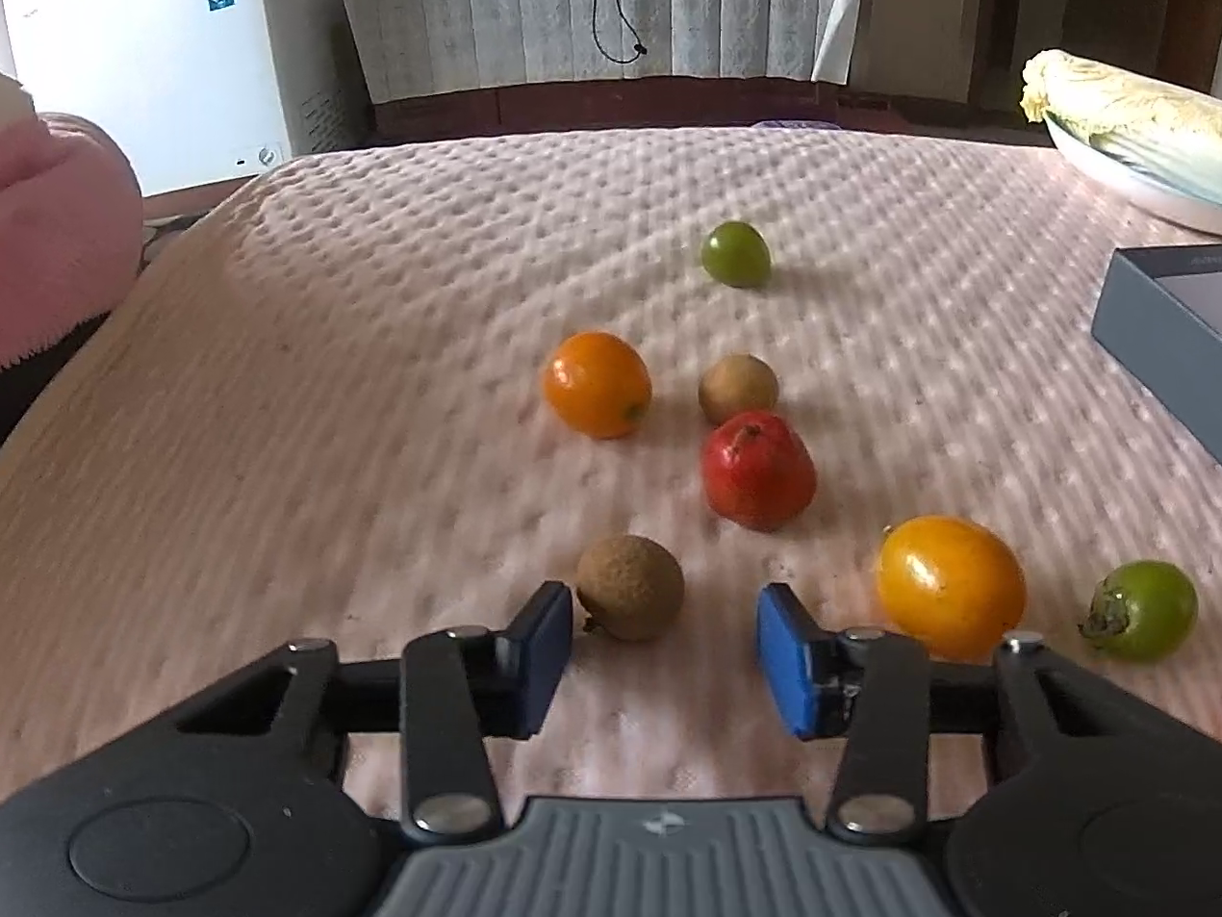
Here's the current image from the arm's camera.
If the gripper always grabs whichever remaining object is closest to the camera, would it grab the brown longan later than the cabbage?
no
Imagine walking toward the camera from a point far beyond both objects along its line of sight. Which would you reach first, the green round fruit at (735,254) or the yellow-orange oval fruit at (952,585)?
the green round fruit
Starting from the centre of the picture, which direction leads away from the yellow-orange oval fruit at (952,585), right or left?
left
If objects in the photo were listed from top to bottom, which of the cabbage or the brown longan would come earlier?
the cabbage
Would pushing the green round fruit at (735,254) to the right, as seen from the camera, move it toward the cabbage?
yes
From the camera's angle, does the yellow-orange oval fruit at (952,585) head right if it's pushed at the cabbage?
yes
